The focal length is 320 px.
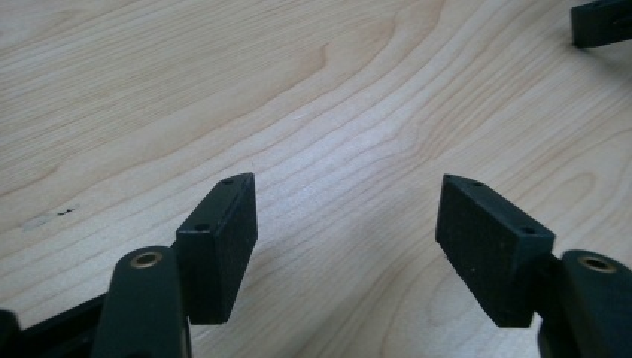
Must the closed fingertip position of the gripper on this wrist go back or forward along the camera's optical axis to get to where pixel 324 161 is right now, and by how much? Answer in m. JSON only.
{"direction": "forward", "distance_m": 0.023}

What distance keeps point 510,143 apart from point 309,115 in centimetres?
9.4

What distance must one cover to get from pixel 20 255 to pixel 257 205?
8.1 centimetres

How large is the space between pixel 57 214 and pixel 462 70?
19.3cm

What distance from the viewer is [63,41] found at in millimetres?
160

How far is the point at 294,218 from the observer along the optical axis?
0.123m

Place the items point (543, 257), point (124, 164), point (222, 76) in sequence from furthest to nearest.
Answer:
point (222, 76) → point (124, 164) → point (543, 257)

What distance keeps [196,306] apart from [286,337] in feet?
0.139

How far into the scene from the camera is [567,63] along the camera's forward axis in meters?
0.181

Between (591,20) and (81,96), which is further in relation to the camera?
(591,20)

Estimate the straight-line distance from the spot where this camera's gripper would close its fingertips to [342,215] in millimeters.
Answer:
13

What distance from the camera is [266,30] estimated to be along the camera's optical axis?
175mm

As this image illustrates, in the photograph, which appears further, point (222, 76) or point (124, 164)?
point (222, 76)

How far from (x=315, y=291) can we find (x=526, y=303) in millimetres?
62

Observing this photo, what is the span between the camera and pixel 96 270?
108 millimetres

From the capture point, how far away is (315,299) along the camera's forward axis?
10.9 centimetres

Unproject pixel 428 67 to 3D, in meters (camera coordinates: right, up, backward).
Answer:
(0.059, 0.059, -0.169)

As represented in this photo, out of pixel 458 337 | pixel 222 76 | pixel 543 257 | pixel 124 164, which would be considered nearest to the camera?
pixel 543 257

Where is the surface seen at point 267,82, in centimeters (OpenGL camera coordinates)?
(-2.3, 4.7, -15.6)

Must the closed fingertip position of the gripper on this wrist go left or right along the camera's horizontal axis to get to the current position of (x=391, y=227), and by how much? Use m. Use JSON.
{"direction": "right", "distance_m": 0.019}

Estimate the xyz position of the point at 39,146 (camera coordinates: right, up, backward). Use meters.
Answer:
(-0.112, 0.013, -0.129)

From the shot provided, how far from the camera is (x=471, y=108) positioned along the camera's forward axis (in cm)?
15.7

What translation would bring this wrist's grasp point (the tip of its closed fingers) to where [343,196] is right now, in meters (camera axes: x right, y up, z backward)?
(0.001, 0.001, -0.015)

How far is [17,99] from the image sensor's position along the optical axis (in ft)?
0.460

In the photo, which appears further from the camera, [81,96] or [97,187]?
[81,96]

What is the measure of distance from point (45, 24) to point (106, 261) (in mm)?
138

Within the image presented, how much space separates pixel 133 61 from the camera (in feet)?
0.513
